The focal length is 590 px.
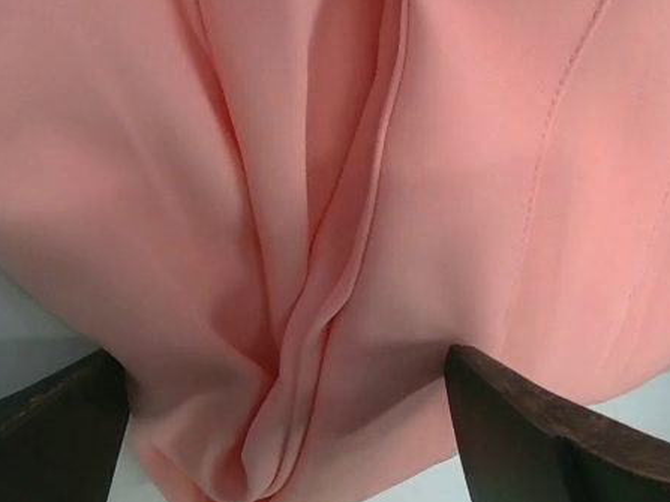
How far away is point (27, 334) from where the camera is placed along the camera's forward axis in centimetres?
13.4

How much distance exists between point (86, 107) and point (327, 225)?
0.06 m

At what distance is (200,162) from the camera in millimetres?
127

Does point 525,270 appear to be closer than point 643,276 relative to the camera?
Yes

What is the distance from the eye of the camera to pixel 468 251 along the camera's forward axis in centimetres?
14.5

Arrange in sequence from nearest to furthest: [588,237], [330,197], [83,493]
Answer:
1. [83,493]
2. [330,197]
3. [588,237]

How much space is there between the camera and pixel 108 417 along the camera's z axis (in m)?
0.13

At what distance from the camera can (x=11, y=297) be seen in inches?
5.09

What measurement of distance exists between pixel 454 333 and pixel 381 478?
0.05 metres

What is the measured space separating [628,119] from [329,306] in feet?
0.35

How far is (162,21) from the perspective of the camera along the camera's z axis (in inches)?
4.66

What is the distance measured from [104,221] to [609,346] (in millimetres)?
172

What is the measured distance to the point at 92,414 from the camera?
0.391ft

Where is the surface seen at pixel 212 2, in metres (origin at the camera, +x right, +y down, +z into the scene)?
(-0.025, -0.049, 0.119)

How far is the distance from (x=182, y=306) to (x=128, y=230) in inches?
0.83

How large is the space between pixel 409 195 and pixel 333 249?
21 millimetres

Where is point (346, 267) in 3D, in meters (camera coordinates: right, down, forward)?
(0.003, 0.004, 0.134)

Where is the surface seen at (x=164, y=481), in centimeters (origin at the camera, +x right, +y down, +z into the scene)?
(-4.6, 6.2, 15.1)

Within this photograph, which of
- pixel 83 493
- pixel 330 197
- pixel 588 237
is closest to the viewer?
pixel 83 493

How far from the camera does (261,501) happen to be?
153mm

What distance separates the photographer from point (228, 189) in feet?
0.43

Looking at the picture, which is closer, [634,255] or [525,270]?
[525,270]
